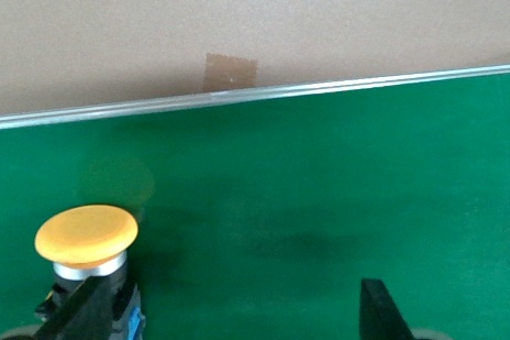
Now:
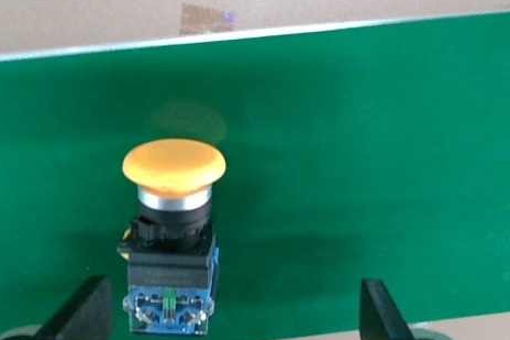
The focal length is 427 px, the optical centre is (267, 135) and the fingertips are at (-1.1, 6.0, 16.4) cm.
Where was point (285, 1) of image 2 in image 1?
[305, 49]
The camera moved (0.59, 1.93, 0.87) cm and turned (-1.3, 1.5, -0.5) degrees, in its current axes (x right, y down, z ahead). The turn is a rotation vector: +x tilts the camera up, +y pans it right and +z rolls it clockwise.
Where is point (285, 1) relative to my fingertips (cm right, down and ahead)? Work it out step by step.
In image 1: (305, 49)
Lens distortion: small
Without the rotation = (305, 49) rotated by (1.3, -1.5, 0.5) degrees = (295, 39)
Disparity in y = 39 − 1 = 38 px
Pixels from centre = 39 − 135 = -96 px
Depth = (focal length × move down − pixels from centre × move ahead) / disparity = (427 × 1.93 − (-96) × 0.87) / 38 = (824.11 − (-83.52)) / 38 = 907.63 / 38 = 23.9 cm
Right of the camera = (x − centre x) × depth / focal length = (285 − 267) × 23.9 / 427 = 1.0 cm
Down from the camera = (y − centre y) × depth / focal length = (1 − 135) × 23.9 / 427 = -7.5 cm
Offset = (right, down, depth) − fingertips = (1.0, -7.5, 23.9) − (-1.1, 6.0, 16.4) = (2.1, -13.5, 7.5) cm
Would closing now pinch that exact spot? no
